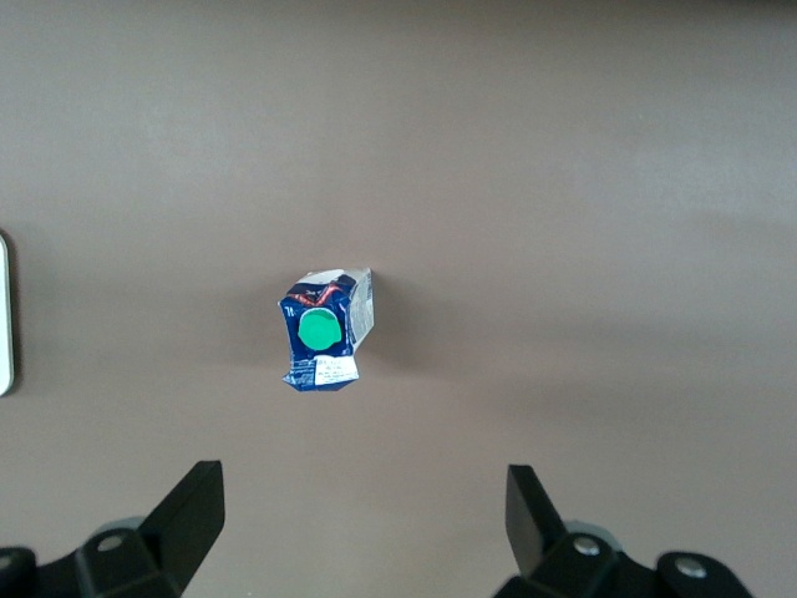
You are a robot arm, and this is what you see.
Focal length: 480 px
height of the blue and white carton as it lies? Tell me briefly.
I'd say 19.5 cm.
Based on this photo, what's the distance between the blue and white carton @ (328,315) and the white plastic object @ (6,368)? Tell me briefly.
roughly 49.1 cm
